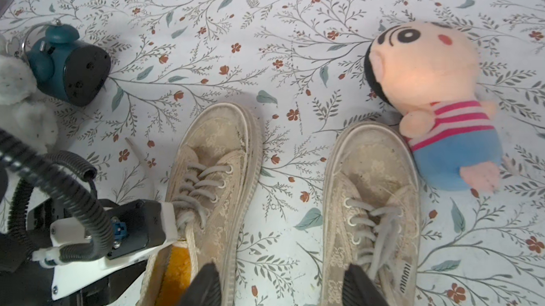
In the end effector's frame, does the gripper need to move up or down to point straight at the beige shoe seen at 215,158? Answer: In the gripper's own frame, the vertical direction toward the beige shoe seen at 215,158 is down.
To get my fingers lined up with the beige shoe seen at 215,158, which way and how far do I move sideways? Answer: The side offset from the fingertips to the beige shoe seen at 215,158 works out to 7.4 centimetres left.
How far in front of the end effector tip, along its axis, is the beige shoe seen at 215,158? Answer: To be level with the beige shoe seen at 215,158, the gripper must still advance 18.8 centimetres.
